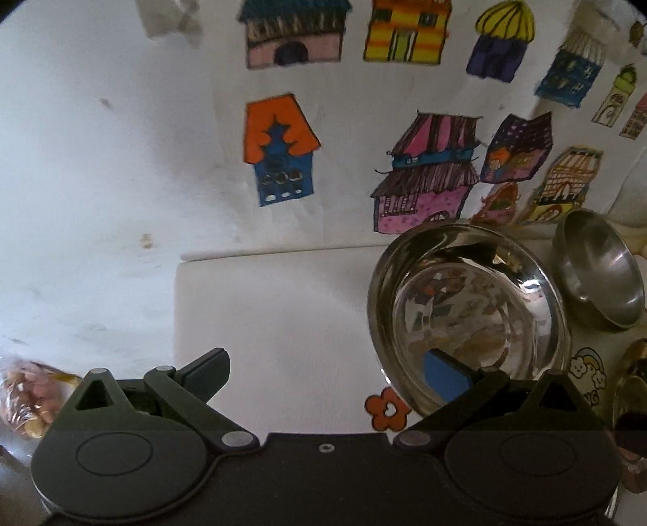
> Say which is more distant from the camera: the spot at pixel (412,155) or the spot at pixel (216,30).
the spot at pixel (412,155)
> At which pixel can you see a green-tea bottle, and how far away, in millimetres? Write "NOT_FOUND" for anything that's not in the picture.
NOT_FOUND
